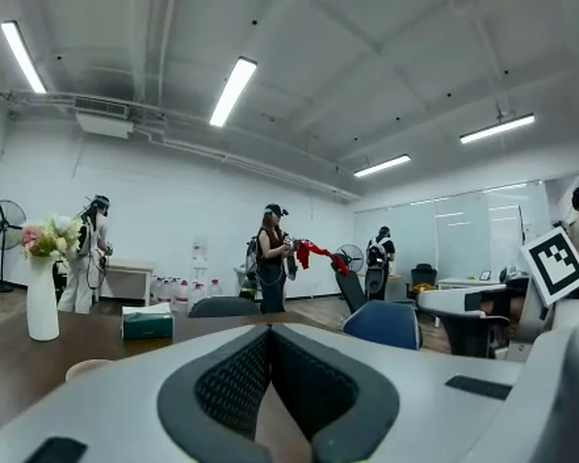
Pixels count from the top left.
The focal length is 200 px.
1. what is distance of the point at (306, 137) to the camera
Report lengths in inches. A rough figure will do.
It's roughly 165 in from the lens.
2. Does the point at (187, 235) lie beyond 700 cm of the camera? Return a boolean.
False
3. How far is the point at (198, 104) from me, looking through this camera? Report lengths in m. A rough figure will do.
About 2.85 m from the camera.
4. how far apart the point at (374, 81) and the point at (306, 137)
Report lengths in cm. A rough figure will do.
My estimate is 189 cm.
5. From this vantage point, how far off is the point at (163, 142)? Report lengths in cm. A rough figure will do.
Approximately 267 cm.
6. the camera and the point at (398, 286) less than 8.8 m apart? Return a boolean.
True
